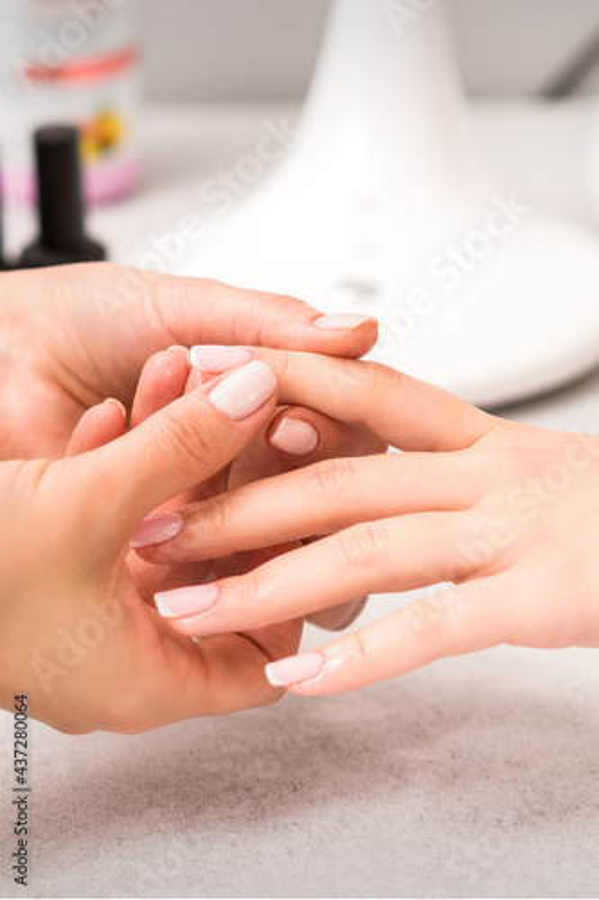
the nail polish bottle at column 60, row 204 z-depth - 60.7cm
